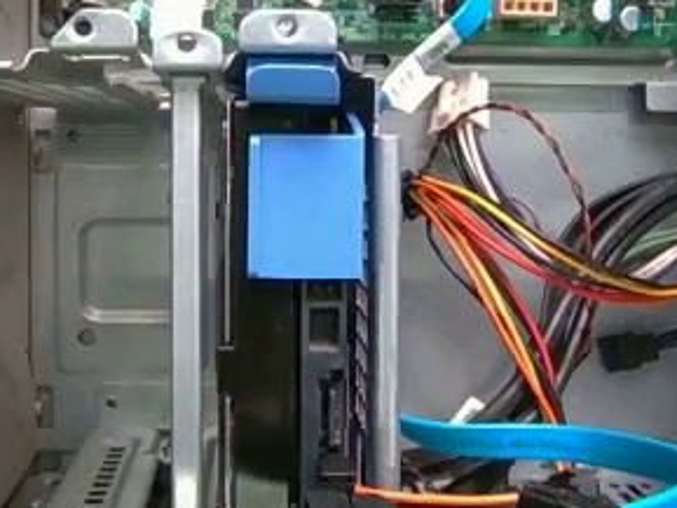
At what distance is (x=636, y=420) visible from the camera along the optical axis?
1.126ft

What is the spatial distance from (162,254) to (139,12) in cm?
8.3

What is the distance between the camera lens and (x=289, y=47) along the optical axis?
0.162 meters

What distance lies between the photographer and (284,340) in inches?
6.86

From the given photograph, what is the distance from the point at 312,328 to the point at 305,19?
0.187 feet

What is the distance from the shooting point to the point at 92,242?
0.317 m

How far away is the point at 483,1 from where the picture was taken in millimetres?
262

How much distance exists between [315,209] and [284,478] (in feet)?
0.169

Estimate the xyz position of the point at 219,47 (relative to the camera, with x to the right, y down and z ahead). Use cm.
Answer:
(-2.1, -3.6, 16.1)

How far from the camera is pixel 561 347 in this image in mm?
271

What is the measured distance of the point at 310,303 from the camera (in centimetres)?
17.3

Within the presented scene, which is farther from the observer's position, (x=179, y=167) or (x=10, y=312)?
(x=10, y=312)

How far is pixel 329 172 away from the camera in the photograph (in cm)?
16.7

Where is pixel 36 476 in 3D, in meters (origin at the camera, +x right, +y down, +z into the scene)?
(-0.100, 0.073, 0.308)

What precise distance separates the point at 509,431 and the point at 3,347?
5.81 inches

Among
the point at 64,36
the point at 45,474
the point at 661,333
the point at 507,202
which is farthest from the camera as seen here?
the point at 661,333

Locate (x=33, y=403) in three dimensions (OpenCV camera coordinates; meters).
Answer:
(-0.102, 0.050, 0.309)

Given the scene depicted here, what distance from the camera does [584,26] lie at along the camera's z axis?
0.310 meters

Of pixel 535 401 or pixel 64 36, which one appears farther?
pixel 535 401

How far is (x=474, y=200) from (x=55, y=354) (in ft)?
0.508

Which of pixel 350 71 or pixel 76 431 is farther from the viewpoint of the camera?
pixel 76 431

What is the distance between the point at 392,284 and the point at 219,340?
35 mm

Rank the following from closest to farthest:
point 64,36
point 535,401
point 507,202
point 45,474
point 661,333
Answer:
point 64,36 → point 535,401 → point 507,202 → point 45,474 → point 661,333
